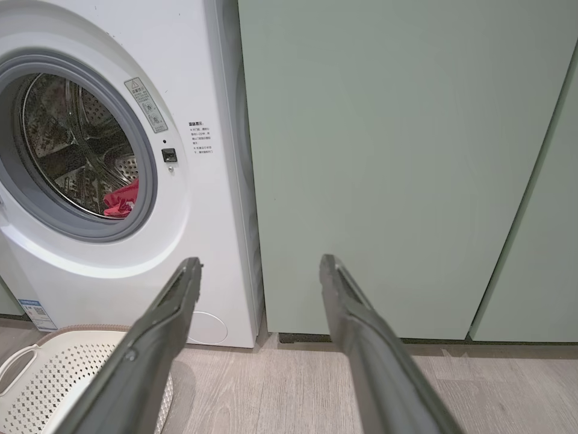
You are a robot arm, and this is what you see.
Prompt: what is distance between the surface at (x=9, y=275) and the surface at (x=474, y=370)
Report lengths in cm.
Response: 109.2

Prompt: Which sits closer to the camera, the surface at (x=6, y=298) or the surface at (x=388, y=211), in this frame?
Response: surface at (x=388, y=211)

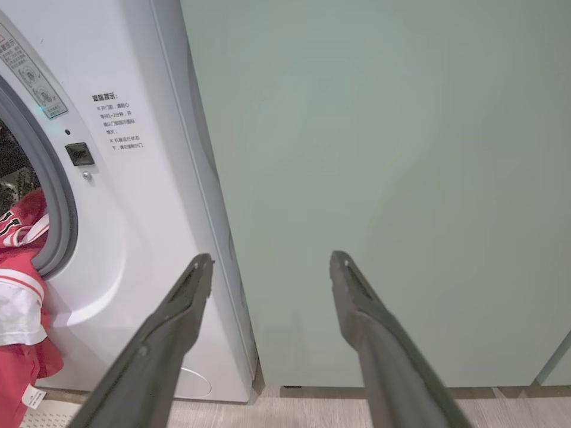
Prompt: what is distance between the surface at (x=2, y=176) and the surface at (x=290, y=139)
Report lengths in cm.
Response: 67.5

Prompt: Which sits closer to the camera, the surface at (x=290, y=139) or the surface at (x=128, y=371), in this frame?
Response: surface at (x=128, y=371)

